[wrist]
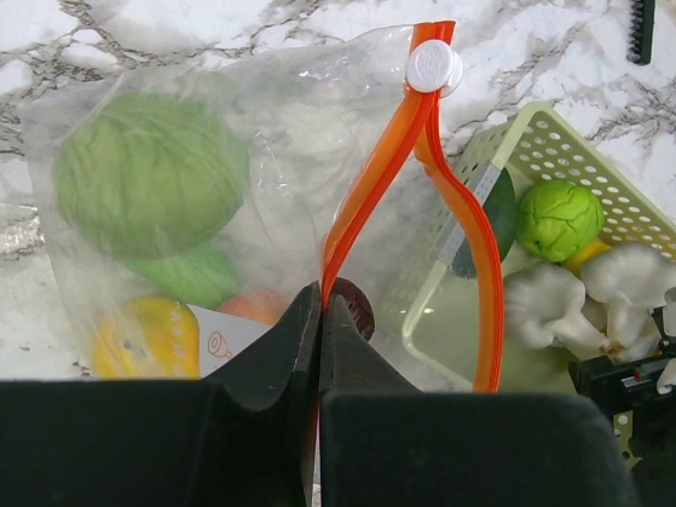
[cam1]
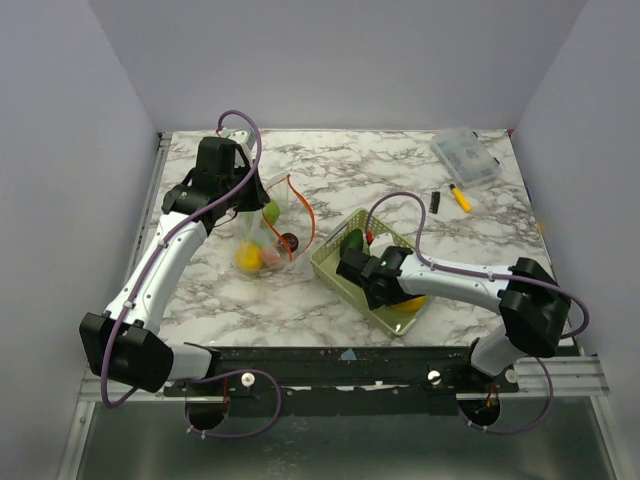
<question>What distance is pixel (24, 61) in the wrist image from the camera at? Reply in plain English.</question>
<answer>Estimated at 31.0 centimeters.</answer>
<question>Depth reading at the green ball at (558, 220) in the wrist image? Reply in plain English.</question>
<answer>38.6 centimeters.</answer>
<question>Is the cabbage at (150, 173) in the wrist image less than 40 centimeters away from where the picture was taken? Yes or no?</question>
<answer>yes</answer>
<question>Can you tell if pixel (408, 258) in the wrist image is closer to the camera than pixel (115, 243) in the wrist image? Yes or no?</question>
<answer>no</answer>
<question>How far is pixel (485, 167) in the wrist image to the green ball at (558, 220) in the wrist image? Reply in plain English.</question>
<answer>My estimate is 9.4 centimeters.</answer>
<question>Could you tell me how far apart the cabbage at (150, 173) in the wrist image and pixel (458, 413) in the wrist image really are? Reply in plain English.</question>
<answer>Best guess: 29.8 centimeters.</answer>
